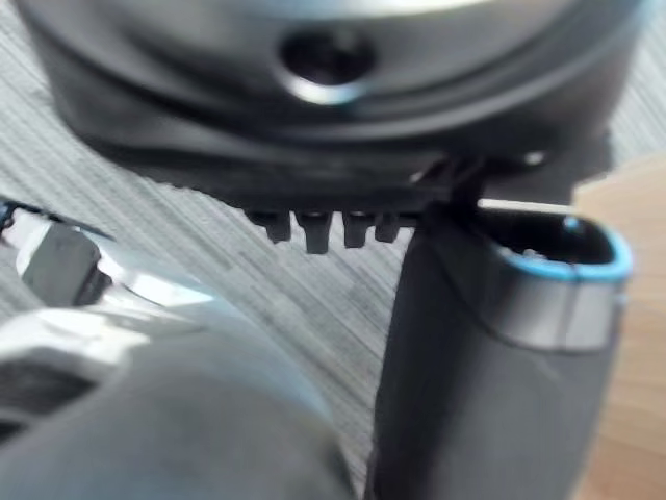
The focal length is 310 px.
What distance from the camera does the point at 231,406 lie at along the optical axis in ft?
0.358

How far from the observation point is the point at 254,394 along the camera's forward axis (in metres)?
0.129

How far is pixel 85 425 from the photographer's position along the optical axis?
7.5 centimetres

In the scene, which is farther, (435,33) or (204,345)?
(204,345)

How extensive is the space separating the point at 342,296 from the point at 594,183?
1.363 ft

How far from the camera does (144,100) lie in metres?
0.039

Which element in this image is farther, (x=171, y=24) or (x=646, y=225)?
(x=646, y=225)

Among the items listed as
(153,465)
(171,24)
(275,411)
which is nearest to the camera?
(171,24)

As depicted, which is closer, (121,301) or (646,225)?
(121,301)

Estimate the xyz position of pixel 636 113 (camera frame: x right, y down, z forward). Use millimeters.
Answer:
(990, -536, 1040)

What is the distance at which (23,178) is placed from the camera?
444 mm

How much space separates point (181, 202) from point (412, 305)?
1.827 ft

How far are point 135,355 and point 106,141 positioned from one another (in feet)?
0.285

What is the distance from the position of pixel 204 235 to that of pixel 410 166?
1.780 feet

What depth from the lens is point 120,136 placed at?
0.044m

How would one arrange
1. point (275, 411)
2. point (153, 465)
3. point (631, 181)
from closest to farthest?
point (153, 465) < point (275, 411) < point (631, 181)

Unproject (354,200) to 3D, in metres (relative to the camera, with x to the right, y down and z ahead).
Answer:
(0.001, -0.013, 0.060)

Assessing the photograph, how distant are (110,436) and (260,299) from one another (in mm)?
483

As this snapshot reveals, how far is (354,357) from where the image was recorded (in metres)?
0.600

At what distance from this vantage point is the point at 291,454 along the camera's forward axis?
11.0cm

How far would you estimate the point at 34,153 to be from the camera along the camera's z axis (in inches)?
17.79

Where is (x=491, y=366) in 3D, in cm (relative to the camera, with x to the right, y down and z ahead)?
(2.1, 1.4, 4.4)

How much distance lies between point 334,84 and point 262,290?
537 mm
